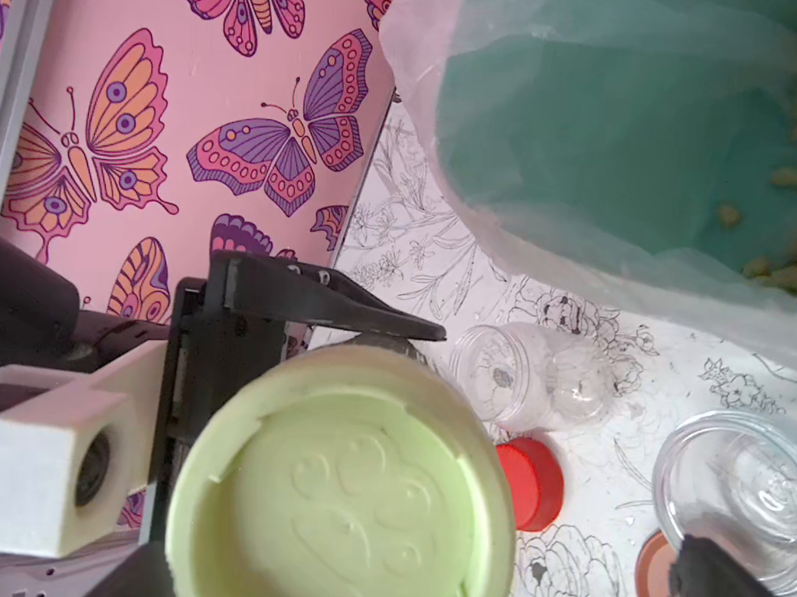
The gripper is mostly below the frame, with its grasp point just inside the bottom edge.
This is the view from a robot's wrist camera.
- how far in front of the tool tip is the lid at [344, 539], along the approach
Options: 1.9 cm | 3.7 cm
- 1.9 cm
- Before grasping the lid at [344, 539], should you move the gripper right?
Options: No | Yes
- No
